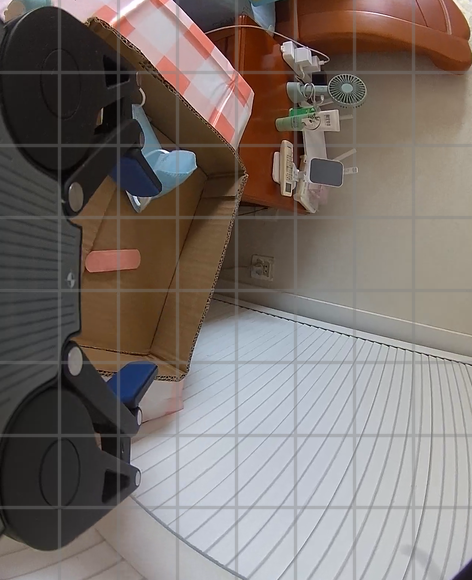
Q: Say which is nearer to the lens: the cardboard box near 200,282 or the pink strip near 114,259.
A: The pink strip
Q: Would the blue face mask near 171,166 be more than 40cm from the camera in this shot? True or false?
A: False
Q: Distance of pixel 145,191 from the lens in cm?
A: ~12.2cm
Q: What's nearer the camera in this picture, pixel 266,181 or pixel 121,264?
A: Pixel 121,264
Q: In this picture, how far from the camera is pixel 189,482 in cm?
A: ~26.5cm
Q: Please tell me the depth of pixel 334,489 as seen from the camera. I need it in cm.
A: ~25.8cm
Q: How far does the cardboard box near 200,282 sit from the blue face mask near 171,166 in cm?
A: ~14.0cm
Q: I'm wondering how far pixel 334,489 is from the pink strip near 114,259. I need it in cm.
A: ~36.4cm
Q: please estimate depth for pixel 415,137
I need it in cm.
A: ~61.0cm
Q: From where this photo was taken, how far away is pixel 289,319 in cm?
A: ~88.1cm
